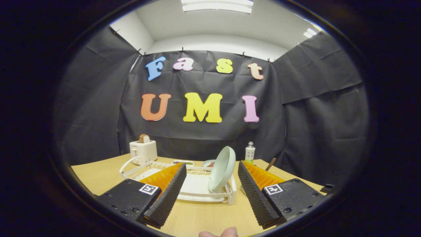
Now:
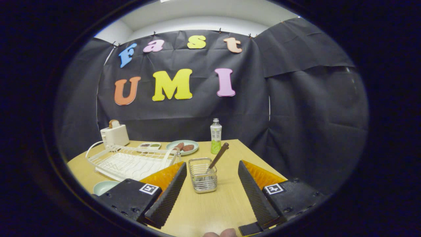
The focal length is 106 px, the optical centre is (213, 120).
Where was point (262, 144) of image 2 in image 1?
[279, 163]
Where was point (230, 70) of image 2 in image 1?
[255, 97]
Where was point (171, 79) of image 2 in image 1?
[203, 102]
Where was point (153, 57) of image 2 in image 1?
[184, 77]
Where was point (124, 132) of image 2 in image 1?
[154, 148]
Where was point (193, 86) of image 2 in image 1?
[223, 111]
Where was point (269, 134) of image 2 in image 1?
[285, 154]
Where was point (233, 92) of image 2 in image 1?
[257, 119]
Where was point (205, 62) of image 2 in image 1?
[233, 88]
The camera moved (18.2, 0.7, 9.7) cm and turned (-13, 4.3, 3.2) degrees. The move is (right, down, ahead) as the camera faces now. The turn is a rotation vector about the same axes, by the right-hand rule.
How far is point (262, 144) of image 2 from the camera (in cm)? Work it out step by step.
In image 1: (279, 163)
Lens distortion: too large to triangulate
Depth by eye ≈ 96.7 cm
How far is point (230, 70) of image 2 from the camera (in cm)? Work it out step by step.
In image 1: (255, 97)
Lens distortion: too large to triangulate
Depth by eye ≈ 88.5 cm
